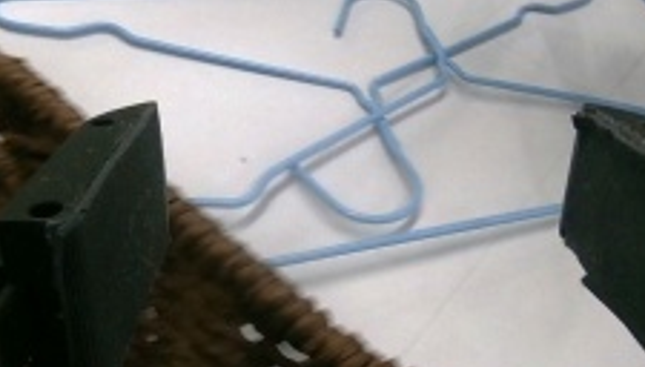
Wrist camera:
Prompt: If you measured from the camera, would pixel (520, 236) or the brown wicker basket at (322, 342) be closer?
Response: brown wicker basket at (322, 342)

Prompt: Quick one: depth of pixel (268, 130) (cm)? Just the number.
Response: 31.7

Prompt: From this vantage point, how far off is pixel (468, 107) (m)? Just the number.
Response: 0.348

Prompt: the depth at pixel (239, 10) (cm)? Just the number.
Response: 38.1

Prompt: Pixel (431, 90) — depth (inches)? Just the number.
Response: 13.8

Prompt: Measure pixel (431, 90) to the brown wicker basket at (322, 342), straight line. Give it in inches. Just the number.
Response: 10.1

